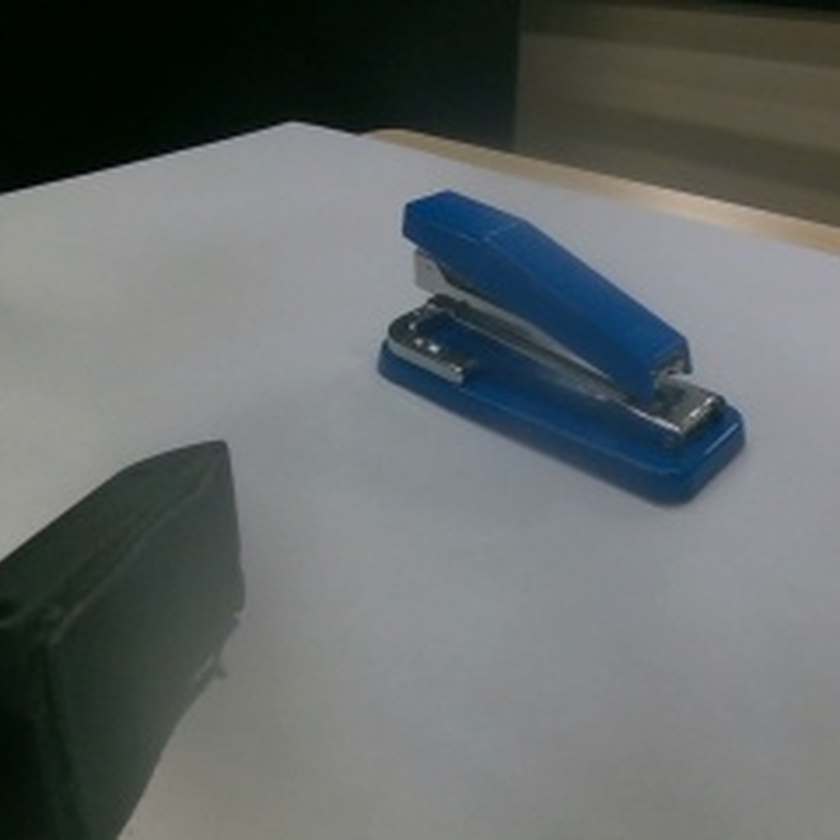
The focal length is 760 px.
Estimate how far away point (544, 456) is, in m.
0.245
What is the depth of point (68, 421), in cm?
26.3
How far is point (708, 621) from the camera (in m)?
0.190
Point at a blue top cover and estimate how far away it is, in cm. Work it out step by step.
Pixel: (519, 271)
Edges: (526, 318), (570, 255)
Size in the image = √((570 − 526)² + (318 − 255)²) = 77 px
True size ≈ 2.6 cm
Depth = focal length × true size ÷ size in the image = 760 × 2.6 ÷ 77 = 25.7 cm
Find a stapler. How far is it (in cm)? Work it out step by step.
Pixel: (530, 348)
Edges: (419, 282), (744, 437)
Size in the image = √((744 − 419)² + (437 − 282)²) = 360 px
True size ≈ 12.9 cm
Depth = focal length × true size ÷ size in the image = 760 × 12.9 ÷ 360 = 27.2 cm
